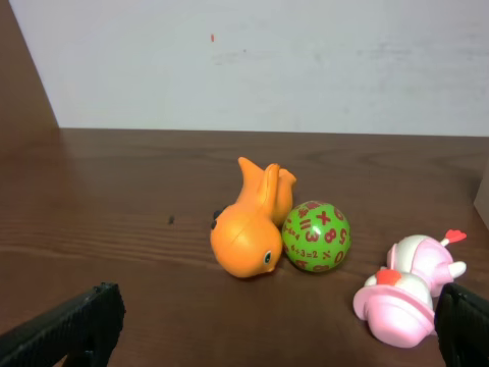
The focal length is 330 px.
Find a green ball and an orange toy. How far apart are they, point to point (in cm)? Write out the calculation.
Green ball: pixel (317, 225), depth ~ 29.6 cm
Orange toy: pixel (245, 236), depth ~ 29.5 cm
Difference in the image plane ~ 6.5 cm
Depth difference = 29.6 - 29.5 = 0.1 cm
Straight-line distance = sqrt(difference in the image plane**2 + depth difference**2) = sqrt(6.5**2 + 0.1**2) = 6.5 cm
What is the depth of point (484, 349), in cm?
6.9
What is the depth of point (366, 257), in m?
0.34
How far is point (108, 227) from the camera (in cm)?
40.1
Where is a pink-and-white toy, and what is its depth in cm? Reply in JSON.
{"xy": [391, 302], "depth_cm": 24.4}
